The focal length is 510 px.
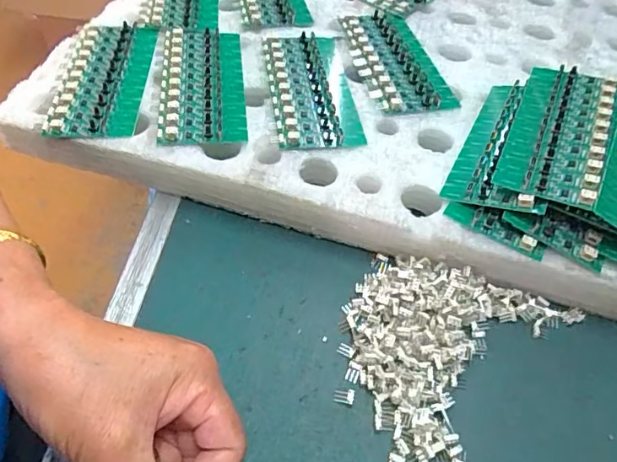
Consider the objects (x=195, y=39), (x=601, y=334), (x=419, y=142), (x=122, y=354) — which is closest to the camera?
(x=122, y=354)

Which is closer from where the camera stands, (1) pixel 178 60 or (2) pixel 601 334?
(2) pixel 601 334

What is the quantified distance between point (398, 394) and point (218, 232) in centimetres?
15.7

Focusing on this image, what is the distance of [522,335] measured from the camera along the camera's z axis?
31.3cm

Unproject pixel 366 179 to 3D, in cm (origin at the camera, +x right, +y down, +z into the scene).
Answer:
(3.8, -3.5, 34.0)

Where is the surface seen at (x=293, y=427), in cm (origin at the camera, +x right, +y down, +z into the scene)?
(-0.8, 10.4, 27.0)

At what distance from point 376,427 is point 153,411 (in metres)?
0.12

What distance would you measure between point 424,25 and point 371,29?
54 millimetres

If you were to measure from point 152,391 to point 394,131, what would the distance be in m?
0.25

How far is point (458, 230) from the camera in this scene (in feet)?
1.05

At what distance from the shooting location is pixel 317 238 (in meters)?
0.35

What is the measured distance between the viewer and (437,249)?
32.3 cm

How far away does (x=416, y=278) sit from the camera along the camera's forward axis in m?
0.32

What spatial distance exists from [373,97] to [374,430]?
240 millimetres

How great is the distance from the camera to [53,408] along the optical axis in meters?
0.19

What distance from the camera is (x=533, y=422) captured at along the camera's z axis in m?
0.28

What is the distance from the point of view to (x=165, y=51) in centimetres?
40.5

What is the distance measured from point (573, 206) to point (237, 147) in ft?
0.70

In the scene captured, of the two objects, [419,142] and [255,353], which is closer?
[255,353]

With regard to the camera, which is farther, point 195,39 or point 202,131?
point 195,39

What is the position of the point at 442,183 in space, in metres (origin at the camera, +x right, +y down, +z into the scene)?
(0.089, -0.032, 0.345)

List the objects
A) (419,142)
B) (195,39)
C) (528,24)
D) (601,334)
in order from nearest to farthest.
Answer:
1. (601,334)
2. (419,142)
3. (195,39)
4. (528,24)

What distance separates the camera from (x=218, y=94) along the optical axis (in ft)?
1.24
